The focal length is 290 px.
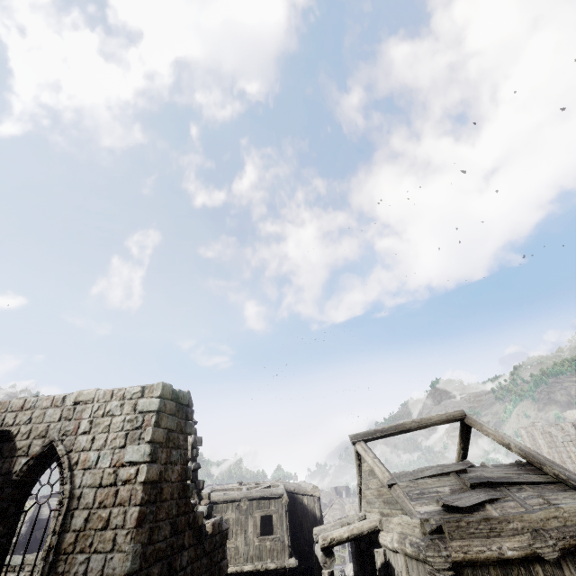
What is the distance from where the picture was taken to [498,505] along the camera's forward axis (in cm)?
758

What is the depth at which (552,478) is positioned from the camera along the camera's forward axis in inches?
332

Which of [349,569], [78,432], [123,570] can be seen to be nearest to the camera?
[123,570]

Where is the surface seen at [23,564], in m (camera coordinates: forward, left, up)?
(10.54, 9.67, -10.13)

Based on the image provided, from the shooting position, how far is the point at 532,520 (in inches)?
277

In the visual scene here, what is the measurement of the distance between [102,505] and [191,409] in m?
3.14

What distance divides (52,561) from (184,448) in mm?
3445

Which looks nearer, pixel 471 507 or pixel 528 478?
pixel 471 507

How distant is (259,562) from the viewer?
14.5 meters

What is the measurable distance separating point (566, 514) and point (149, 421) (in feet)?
35.5

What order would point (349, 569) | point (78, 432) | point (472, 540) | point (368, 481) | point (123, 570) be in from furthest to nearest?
1. point (349, 569)
2. point (368, 481)
3. point (78, 432)
4. point (472, 540)
5. point (123, 570)

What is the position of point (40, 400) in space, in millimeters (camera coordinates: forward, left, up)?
(8852, 7621, -3444)

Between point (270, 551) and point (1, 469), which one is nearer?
point (1, 469)

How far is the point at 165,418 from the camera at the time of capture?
26.8 feet

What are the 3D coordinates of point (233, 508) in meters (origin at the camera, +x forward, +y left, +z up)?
(15.86, 3.00, -12.12)

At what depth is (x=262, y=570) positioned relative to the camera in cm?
1441

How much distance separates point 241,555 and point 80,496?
38.3 feet

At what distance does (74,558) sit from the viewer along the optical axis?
258 inches

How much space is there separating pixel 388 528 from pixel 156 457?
26.1 feet

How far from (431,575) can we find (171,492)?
671 centimetres

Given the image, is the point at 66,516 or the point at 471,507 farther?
the point at 471,507

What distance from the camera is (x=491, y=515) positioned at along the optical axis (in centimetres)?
727

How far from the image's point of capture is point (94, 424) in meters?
8.12
